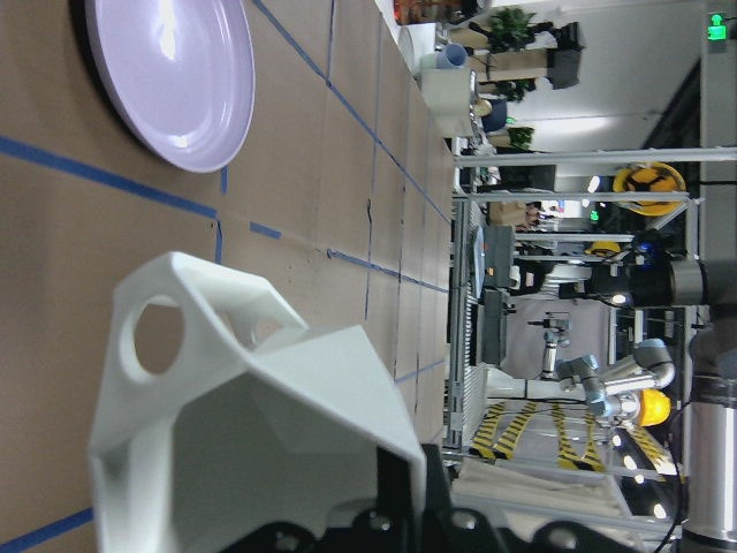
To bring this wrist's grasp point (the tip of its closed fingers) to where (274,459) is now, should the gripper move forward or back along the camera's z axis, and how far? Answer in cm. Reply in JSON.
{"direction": "forward", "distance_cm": 3.0}

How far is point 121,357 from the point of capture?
169 millimetres

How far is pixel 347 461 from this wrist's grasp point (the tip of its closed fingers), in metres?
0.036

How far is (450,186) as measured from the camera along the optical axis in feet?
6.141

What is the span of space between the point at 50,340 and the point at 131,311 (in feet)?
0.598

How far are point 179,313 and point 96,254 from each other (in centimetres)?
10.3

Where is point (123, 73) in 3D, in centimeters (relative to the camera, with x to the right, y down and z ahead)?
(-17.7, -14.4, 37.8)

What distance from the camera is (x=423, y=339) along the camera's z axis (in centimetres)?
150.1

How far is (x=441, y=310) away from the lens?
5.803 ft

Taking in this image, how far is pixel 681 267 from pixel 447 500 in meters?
0.857

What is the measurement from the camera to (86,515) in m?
0.368

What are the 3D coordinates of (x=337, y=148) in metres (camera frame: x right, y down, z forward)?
(-0.054, -0.193, 0.807)

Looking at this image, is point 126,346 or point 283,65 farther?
point 283,65

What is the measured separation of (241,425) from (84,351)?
23.1 cm

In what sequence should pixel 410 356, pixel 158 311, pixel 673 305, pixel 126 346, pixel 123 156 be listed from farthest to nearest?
pixel 410 356, pixel 673 305, pixel 158 311, pixel 123 156, pixel 126 346

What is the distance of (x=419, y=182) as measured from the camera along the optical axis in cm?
137.8

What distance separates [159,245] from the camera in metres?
0.432

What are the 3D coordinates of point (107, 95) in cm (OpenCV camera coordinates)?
(-18.6, -12.6, 37.2)

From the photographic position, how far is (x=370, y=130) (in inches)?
37.65

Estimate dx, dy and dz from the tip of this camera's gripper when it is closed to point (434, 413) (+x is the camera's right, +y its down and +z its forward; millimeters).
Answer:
(184, 380, 1539)

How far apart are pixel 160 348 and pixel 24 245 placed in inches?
5.71

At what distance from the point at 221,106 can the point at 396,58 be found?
2.344ft

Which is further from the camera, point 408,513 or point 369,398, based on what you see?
point 369,398

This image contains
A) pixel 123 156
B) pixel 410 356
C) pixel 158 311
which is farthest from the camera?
pixel 410 356

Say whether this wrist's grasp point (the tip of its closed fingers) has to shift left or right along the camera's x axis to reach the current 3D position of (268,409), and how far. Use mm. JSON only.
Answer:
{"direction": "left", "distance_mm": 50}

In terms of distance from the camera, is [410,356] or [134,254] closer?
[134,254]

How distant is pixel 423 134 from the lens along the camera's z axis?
4.606 feet
